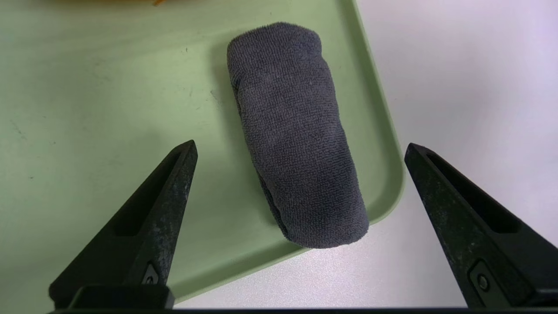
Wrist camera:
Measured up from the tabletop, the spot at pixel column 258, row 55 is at 43 mm.
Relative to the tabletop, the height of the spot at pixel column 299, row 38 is 42 mm.
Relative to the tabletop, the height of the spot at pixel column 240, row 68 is 39 mm.
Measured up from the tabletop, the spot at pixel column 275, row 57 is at 45 mm.
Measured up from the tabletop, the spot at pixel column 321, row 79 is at 43 mm.
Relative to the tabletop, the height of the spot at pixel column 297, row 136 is 47 mm.
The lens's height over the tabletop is 187 mm.
